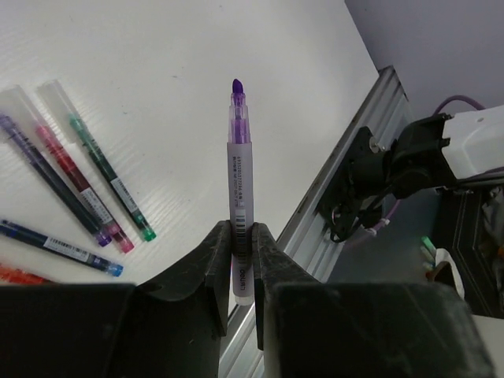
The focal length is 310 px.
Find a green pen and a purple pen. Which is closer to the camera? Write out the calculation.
Green pen: at (64, 112), depth ≈ 23.0 cm
Purple pen: at (239, 142), depth ≈ 12.0 cm
Comparison: 12.0 < 23.0
Closer to the camera: purple pen
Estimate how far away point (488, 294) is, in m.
0.629
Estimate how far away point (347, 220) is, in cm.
44.6
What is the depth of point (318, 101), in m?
0.448
